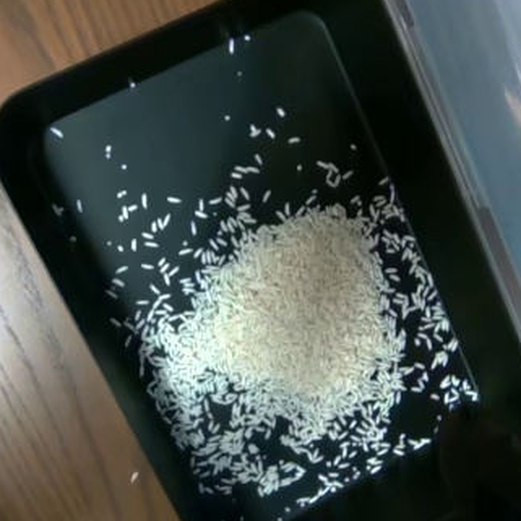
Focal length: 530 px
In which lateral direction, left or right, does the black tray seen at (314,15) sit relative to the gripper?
Right
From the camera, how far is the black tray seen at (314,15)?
26.4 cm
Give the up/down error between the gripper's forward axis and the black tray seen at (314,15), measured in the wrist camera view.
Up: 6.0 cm
